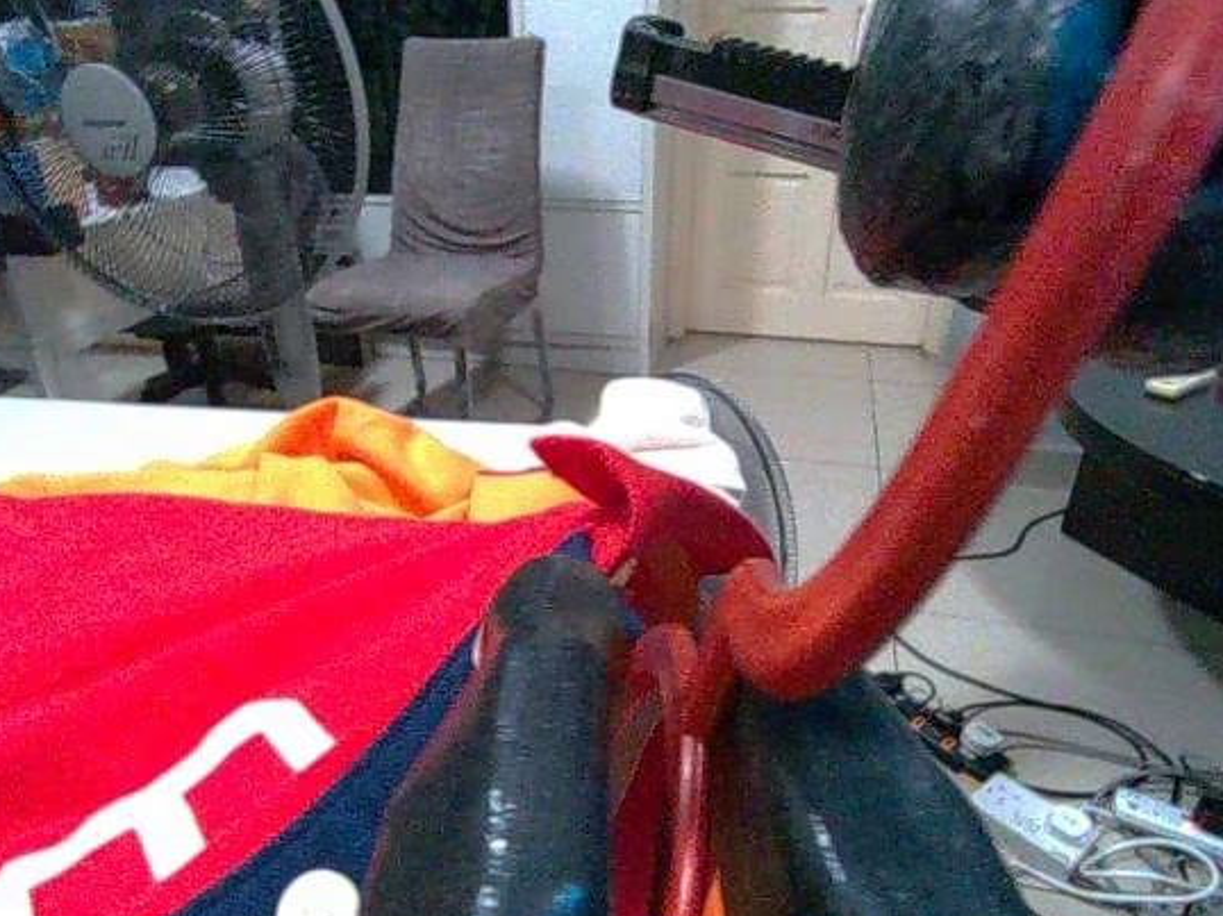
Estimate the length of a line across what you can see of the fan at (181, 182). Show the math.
Physical size ≈ 37.4 cm
Edges: (12, 182), (364, 182)
Size in the image = 364 − 12 = 352 px
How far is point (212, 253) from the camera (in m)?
0.980
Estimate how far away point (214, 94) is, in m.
0.899
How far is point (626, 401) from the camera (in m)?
0.525
